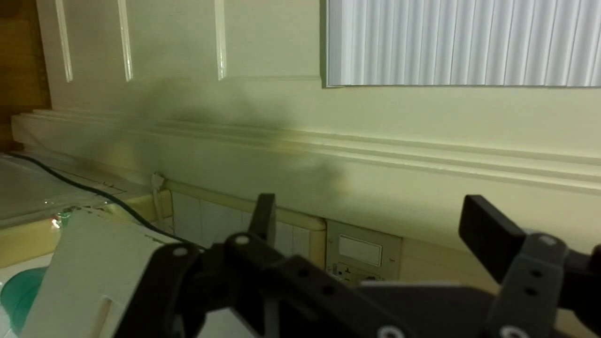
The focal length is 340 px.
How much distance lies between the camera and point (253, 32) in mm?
644

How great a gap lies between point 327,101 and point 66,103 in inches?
38.29

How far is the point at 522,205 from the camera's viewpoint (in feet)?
1.227

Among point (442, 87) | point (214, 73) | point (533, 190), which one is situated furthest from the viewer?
point (214, 73)

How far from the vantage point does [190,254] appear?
106 millimetres

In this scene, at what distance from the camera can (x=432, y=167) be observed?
16.86 inches

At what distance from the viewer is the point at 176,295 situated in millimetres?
89

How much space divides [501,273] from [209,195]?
573 mm

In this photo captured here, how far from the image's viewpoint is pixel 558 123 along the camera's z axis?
0.388 m

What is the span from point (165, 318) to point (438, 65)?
0.456 metres

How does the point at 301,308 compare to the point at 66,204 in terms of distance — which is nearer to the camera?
the point at 301,308

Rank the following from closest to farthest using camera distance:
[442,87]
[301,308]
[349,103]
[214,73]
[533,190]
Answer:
[301,308] → [533,190] → [442,87] → [349,103] → [214,73]

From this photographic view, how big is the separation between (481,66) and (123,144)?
733 mm

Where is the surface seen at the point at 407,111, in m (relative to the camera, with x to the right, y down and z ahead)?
(0.147, -0.083, 0.489)

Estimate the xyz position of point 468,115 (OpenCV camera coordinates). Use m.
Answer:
(0.210, -0.070, 0.441)

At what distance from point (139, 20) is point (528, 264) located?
979 mm

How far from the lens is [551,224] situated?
1.181 ft

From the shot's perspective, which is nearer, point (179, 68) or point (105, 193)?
point (105, 193)

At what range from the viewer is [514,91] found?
408mm

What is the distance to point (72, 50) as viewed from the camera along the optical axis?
1.067 meters

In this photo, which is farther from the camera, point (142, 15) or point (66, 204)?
point (142, 15)

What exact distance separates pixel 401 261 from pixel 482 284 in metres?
0.098

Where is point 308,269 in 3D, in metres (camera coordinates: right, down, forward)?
(0.001, 0.027, 0.093)
